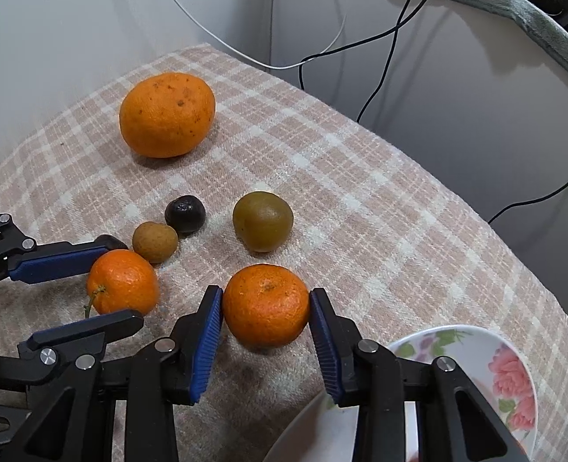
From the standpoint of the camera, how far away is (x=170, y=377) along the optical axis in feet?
0.22

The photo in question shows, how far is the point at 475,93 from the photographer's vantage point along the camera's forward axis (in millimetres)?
237

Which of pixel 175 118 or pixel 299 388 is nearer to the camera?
pixel 299 388

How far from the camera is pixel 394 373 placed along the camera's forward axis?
6.6cm

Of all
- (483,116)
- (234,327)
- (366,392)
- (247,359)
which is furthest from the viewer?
(483,116)

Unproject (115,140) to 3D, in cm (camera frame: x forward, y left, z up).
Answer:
(19.6, 14.8, 8.0)

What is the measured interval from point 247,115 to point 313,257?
14.0 cm

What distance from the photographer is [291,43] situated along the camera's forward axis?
381 mm

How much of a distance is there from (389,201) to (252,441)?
177mm

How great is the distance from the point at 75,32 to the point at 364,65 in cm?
38.3

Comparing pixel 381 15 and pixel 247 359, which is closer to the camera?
pixel 247 359

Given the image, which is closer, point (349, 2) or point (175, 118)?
point (175, 118)

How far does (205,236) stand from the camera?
0.529 ft

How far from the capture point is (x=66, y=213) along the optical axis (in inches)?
6.07

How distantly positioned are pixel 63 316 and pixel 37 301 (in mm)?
29

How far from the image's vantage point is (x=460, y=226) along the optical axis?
18.4 centimetres

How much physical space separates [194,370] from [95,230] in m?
0.14

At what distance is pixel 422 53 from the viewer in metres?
0.25

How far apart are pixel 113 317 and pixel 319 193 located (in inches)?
5.75

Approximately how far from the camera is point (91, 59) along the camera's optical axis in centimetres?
21.0

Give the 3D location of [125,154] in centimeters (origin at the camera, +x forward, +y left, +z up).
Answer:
(18.9, 12.9, 6.3)

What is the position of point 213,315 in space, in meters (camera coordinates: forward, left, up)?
(0.097, 0.027, -0.032)

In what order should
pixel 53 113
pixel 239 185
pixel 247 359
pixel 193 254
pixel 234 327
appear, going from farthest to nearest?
pixel 53 113
pixel 239 185
pixel 193 254
pixel 247 359
pixel 234 327
